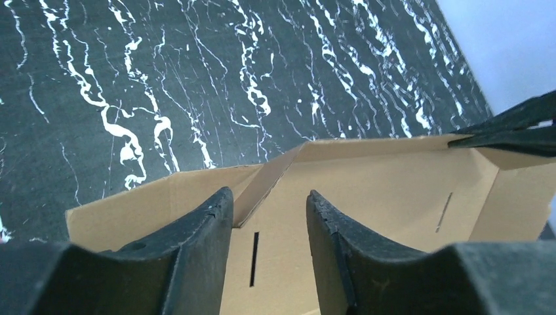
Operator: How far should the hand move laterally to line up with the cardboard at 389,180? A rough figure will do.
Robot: right 0.12 m
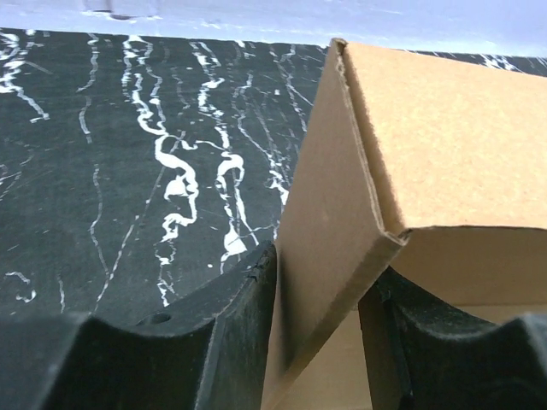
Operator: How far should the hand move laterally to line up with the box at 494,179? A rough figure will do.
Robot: right 0.04 m
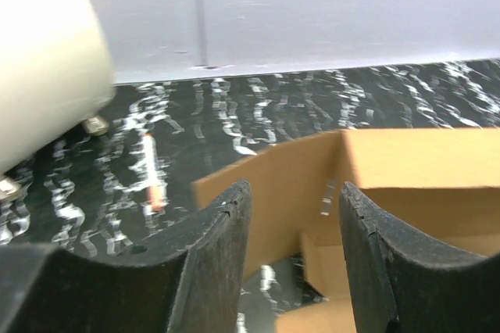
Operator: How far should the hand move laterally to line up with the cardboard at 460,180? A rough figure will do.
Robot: right 0.12 m
